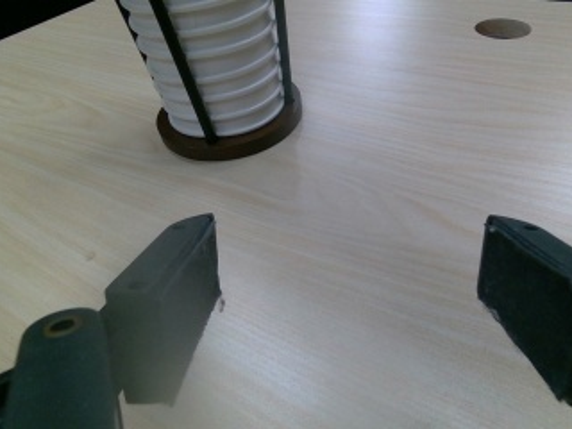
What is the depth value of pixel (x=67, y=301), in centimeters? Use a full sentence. From the lens, pixel (x=67, y=301) is about 19.9 centimeters away.
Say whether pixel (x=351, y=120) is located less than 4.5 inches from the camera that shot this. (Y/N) N
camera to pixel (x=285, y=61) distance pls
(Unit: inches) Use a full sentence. Pixel (x=285, y=61) appears at a camera distance of 10.2 inches.
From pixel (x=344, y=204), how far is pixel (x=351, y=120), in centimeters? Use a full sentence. Pixel (x=344, y=204) and pixel (x=351, y=120) sit about 8.5 centimeters from each other.
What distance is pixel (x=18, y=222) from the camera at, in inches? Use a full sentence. The estimated depth of pixel (x=18, y=222) from the camera is 9.7 inches.
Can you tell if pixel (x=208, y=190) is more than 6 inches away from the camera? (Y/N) Y
